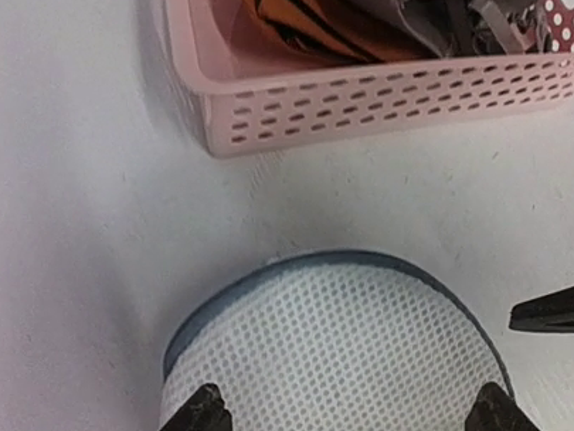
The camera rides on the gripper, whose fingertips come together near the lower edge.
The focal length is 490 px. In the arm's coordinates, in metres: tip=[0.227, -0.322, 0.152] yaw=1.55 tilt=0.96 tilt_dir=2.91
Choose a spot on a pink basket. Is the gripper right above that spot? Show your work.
Pink basket: pixel (271, 98)
Where the gripper would land: (284, 401)
Error right in the picture ≈ -0.015 m
Error up in the picture ≈ 0.131 m
Picture right, in the arm's axes = (cos(yaw), sin(yaw)) = (cos(1.55), sin(1.55)) = (0.021, 1.000)
Picture up, in the arm's axes = (-sin(yaw), cos(yaw)) = (-1.000, 0.021)
Move = error right × picture right + error up × picture up = -0.015 × (0.021, 1.000) + 0.131 × (-1.000, 0.021) = (-0.131, -0.012) m
Target = tip + move = (0.227, -0.322) + (-0.131, -0.012) = (0.096, -0.334) m
Length of the move = √((-0.131)² + (-0.012)²) = 0.132 m
Lined up (within 0.02 m)? 0.132 ≥ 0.02, so no
